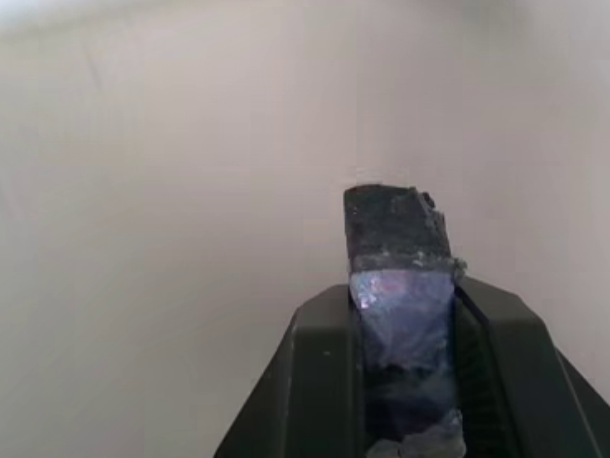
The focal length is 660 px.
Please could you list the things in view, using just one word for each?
Gripper, object, surface.

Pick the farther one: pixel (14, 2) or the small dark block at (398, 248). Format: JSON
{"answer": "pixel (14, 2)"}

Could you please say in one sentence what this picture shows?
A black gripper is holding a small, worn-looking dark and bluish-purple object in front of a plain pale surface.

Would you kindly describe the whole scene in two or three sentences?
A black gripper reaches in from the bottom right, with a narrow object between its jaws. The object has a rough, dark top and a shiny bluish-purple section beneath it, with a greyish patch at the bottom. The background is a plain, pale, slightly blurry surface.

